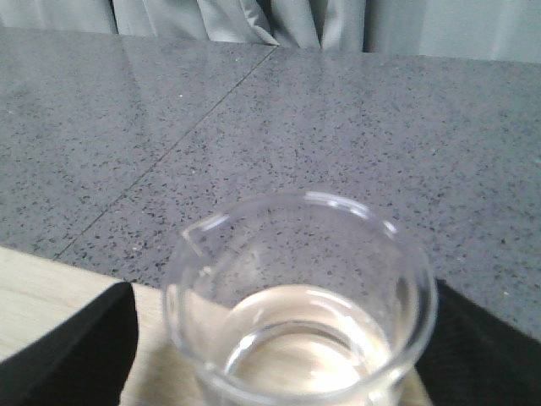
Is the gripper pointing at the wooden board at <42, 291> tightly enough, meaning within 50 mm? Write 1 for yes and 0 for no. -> 0
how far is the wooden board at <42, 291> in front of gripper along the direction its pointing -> 35 mm.
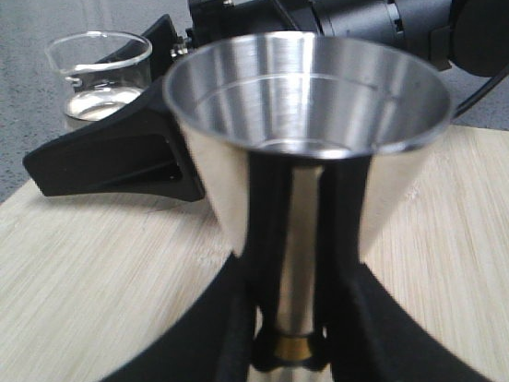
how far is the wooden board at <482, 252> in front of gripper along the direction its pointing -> 82 mm.
